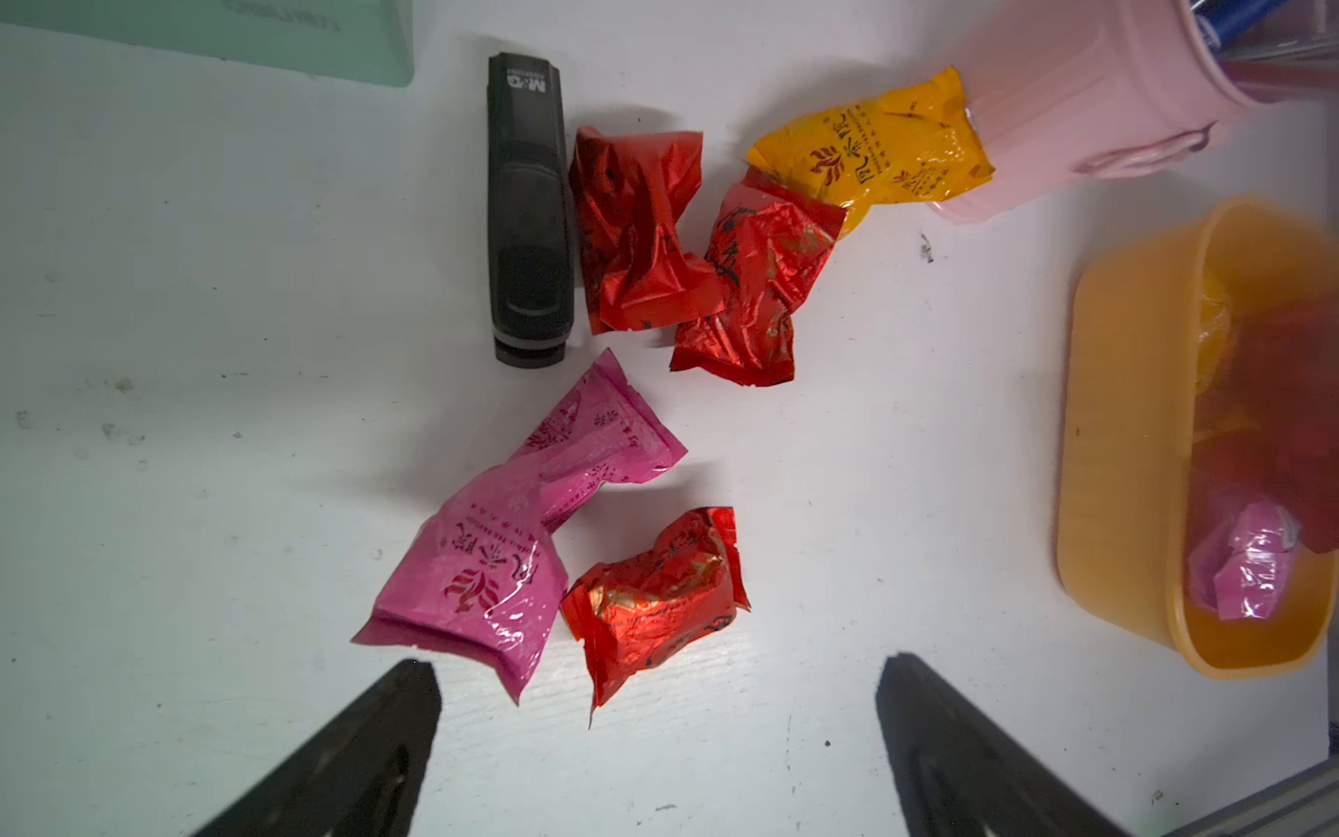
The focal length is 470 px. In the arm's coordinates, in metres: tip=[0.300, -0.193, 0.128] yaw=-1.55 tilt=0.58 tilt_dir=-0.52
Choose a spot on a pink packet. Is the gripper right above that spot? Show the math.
Pink packet: pixel (476, 588)
Spot straight below the gripper: (578, 538)
Gap right in the picture ≈ -0.039 m
Gap up in the picture ≈ 0.003 m
Picture right, in the arm's axes = (cos(yaw), sin(yaw)) = (cos(-1.55), sin(-1.55)) = (0.021, -1.000)
Picture up, in the arm's axes = (-sin(yaw), cos(yaw)) = (1.000, 0.021)
Move = gap right × picture right + gap up × picture up = -0.039 × (0.021, -1.000) + 0.003 × (1.000, 0.021) = (0.002, 0.039) m
New position = tip + move = (0.300, -0.193) + (0.002, 0.039) = (0.302, -0.154) m
Length of the move = √(0.002² + 0.039²) = 0.039 m
Lined up (within 0.02 m)? 0.039 ≥ 0.02, so no
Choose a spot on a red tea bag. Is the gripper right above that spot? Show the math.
Red tea bag: pixel (648, 602)
Spot straight below the gripper: (578, 538)
Gap right in the picture ≈ 0.019 m
Gap up in the picture ≈ -0.012 m
Picture right, in the arm's axes = (cos(yaw), sin(yaw)) = (cos(-1.55), sin(-1.55)) = (0.021, -1.000)
Picture up, in the arm's axes = (-sin(yaw), cos(yaw)) = (1.000, 0.021)
Move = gap right × picture right + gap up × picture up = 0.019 × (0.021, -1.000) + (-0.012) × (1.000, 0.021) = (-0.012, -0.019) m
New position = tip + move = (0.300, -0.193) + (-0.012, -0.019) = (0.288, -0.212) m
Length of the move = √((-0.012)² + (-0.019)²) = 0.022 m
Lined up (within 0.02 m)? 0.022 ≥ 0.02, so no
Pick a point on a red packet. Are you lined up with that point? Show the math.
Red packet: pixel (653, 286)
Spot straight below the gripper: (578, 538)
Gap right in the picture ≈ 0.023 m
Gap up in the picture ≈ 0.098 m
Picture right, in the arm's axes = (cos(yaw), sin(yaw)) = (cos(-1.55), sin(-1.55)) = (0.021, -1.000)
Picture up, in the arm's axes = (-sin(yaw), cos(yaw)) = (1.000, 0.021)
Move = gap right × picture right + gap up × picture up = 0.023 × (0.021, -1.000) + 0.098 × (1.000, 0.021) = (0.098, -0.021) m
New position = tip + move = (0.300, -0.193) + (0.098, -0.021) = (0.398, -0.214) m
Length of the move = √(0.098² + (-0.021)²) = 0.100 m
Lined up (within 0.02 m)? 0.100 ≥ 0.02, so no
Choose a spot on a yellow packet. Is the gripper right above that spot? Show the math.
Yellow packet: pixel (895, 146)
Spot straight below the gripper: (578, 538)
Gap right in the picture ≈ 0.130 m
Gap up in the picture ≈ 0.160 m
Picture right, in the arm's axes = (cos(yaw), sin(yaw)) = (cos(-1.55), sin(-1.55)) = (0.021, -1.000)
Picture up, in the arm's axes = (-sin(yaw), cos(yaw)) = (1.000, 0.021)
Move = gap right × picture right + gap up × picture up = 0.130 × (0.021, -1.000) + 0.160 × (1.000, 0.021) = (0.163, -0.127) m
New position = tip + move = (0.300, -0.193) + (0.163, -0.127) = (0.463, -0.320) m
Length of the move = √(0.163² + (-0.127)²) = 0.207 m
Lined up (within 0.02 m)? 0.207 ≥ 0.02, so no
